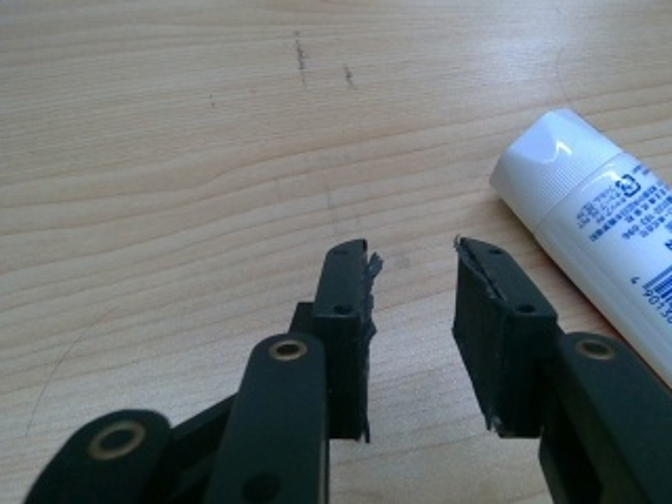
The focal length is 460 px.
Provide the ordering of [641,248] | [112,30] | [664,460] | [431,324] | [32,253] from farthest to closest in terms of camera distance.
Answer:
[112,30] > [32,253] > [431,324] > [641,248] > [664,460]

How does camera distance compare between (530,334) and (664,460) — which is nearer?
(664,460)

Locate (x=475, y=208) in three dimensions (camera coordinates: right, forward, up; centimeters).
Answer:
(5.5, 17.5, 1.7)

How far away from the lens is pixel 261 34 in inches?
9.21

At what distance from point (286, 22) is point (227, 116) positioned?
0.07 meters

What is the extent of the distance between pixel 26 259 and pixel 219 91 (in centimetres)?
10.6

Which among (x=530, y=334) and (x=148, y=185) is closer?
(x=530, y=334)

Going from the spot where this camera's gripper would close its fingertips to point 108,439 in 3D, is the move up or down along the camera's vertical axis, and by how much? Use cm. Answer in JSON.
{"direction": "down", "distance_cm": 1.6}

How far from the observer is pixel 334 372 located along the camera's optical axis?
77mm

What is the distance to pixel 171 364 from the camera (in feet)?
0.50

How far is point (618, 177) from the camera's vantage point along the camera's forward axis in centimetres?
13.1

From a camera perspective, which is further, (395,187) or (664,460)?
(395,187)

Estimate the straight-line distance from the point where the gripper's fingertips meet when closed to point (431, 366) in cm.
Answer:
4.6

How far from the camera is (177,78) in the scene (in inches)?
8.68

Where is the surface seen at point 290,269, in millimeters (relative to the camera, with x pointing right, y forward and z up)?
(-16, 166, -6)

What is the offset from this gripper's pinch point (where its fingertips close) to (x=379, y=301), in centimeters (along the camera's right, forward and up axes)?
(-0.2, 4.5, -1.0)

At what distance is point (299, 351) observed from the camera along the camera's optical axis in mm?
73

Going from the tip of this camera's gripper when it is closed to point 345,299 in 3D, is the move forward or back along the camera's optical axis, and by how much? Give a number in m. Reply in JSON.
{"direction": "back", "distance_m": 0.032}

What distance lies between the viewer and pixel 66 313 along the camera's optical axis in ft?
0.54

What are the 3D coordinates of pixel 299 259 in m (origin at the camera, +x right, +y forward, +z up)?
(-0.013, 0.168, -0.003)

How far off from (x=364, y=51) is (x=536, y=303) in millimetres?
185

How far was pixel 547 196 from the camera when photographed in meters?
0.14

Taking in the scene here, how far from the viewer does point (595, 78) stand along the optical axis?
208 mm

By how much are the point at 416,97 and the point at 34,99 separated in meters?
0.18

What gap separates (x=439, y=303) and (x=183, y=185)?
0.366 feet

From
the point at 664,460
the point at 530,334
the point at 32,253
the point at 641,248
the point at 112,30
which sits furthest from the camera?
the point at 112,30

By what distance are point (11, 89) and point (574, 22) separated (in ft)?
0.92
